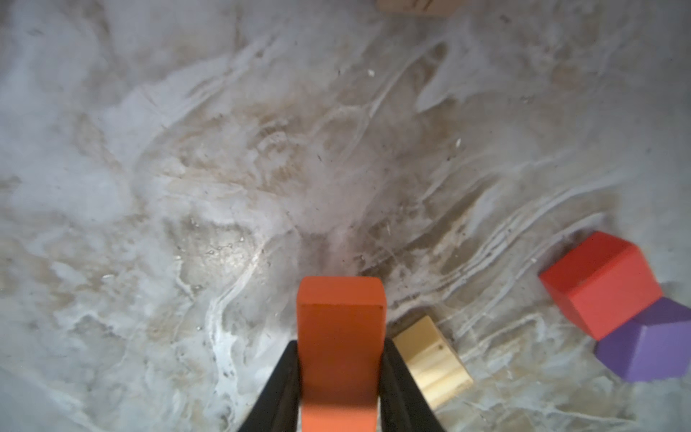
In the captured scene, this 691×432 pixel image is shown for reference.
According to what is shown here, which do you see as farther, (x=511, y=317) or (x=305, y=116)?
(x=511, y=317)

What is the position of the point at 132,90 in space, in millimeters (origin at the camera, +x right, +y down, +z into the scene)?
(-69, -39, 81)

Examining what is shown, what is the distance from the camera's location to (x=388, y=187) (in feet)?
0.310

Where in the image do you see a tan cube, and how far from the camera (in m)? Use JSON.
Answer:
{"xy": [430, 360], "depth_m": 0.101}

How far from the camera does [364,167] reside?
0.302ft

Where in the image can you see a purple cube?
[646, 341]

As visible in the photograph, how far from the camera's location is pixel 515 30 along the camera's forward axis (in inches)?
3.25

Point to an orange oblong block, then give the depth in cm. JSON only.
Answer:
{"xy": [341, 321], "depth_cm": 8.0}

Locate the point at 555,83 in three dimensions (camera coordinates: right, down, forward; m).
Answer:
(0.078, -0.045, 0.088)

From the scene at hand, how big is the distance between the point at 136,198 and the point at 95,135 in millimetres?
23

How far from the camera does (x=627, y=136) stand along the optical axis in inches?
3.73

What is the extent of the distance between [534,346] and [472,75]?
124 mm

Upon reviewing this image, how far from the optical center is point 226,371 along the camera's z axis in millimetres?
114

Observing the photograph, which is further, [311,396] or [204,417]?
[204,417]

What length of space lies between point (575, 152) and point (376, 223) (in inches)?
3.23

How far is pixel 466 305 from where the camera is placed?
0.112m

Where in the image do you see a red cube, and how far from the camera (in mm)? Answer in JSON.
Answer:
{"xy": [598, 285], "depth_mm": 95}

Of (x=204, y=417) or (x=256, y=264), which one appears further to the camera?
(x=204, y=417)

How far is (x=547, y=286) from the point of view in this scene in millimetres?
108

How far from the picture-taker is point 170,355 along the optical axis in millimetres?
110

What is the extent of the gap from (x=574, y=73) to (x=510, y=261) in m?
0.070
